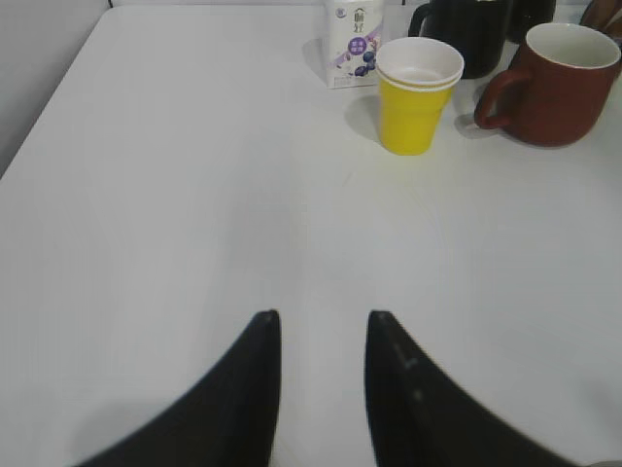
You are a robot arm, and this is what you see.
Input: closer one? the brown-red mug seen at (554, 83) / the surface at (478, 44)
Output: Going with the brown-red mug seen at (554, 83).
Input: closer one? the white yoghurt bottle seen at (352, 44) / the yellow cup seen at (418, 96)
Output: Going with the yellow cup.
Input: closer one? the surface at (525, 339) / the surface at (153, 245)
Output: Going with the surface at (525, 339).
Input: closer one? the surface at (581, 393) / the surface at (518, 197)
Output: Going with the surface at (581, 393).
